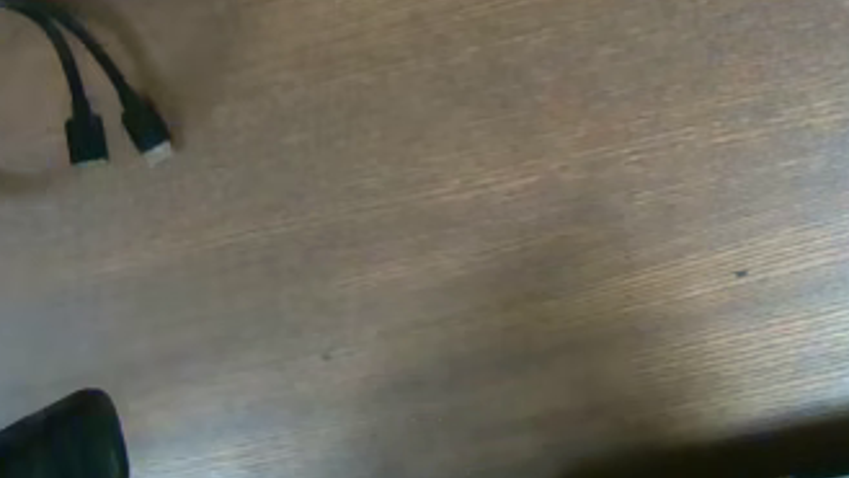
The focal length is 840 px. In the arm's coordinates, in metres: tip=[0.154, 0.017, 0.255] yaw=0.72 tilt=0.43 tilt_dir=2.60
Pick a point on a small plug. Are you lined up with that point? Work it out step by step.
Small plug: pixel (143, 122)
Where the gripper would land: (624, 207)
Offset right in the image ≈ -0.226 m
Offset up in the image ≈ 0.035 m
Image right, in the arm's axes = (cos(yaw), sin(yaw)) = (cos(0.72), sin(0.72)) = (0.752, 0.659)
Image up, in the arm's axes = (-sin(yaw), cos(yaw)) = (-0.659, 0.752)
Move = offset right · image right + offset up · image up = -0.226 · (0.752, 0.659) + 0.035 · (-0.659, 0.752) = (-0.193, -0.123) m
Goal = tip + move = (0.154, 0.017) + (-0.193, -0.123) = (-0.039, -0.106) m
Length of the move = √((-0.193)² + (-0.123)²) = 0.229 m
Lined up (within 0.02 m)? 0.229 ≥ 0.02, so no
